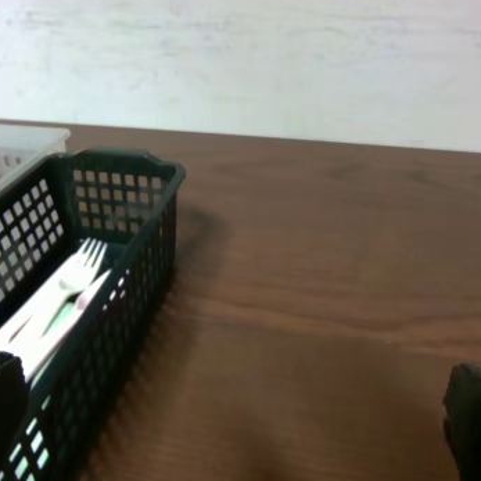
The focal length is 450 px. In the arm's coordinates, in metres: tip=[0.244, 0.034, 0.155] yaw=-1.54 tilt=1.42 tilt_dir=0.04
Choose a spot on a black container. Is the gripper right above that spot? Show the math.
Black container: pixel (99, 194)
Where the gripper would land: below the picture
Gap right in the picture ~ -0.123 m
Gap up in the picture ~ 0.280 m
Picture right, in the arm's axes = (cos(yaw), sin(yaw)) = (cos(-1.54), sin(-1.54)) = (0.031, -1.000)
Picture up, in the arm's axes = (-sin(yaw), cos(yaw)) = (1.000, 0.031)
Move = gap right * picture right + gap up * picture up = -0.123 * (0.031, -1.000) + 0.280 * (1.000, 0.031) = (0.276, 0.132) m
New position = tip + move = (0.244, 0.034) + (0.276, 0.132) = (0.520, 0.166) m
Length of the move = sqrt(0.276**2 + 0.132**2) = 0.306 m
Lined up (within 0.02 m)? 0.306 >= 0.02, so no
